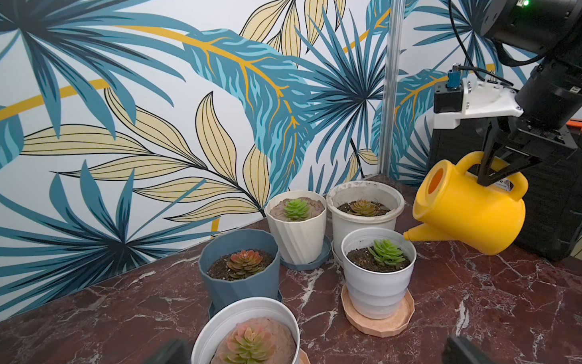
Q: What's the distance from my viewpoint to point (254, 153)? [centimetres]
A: 76.8cm
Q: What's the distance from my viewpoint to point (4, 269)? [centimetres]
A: 55.6cm
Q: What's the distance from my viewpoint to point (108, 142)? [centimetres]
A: 58.7cm
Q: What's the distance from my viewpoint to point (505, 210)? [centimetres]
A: 33.7cm
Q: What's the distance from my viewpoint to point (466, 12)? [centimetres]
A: 70.4cm
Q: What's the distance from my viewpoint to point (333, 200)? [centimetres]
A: 61.4cm
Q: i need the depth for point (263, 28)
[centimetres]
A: 68.7cm
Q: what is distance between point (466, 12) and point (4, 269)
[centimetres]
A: 118.3cm
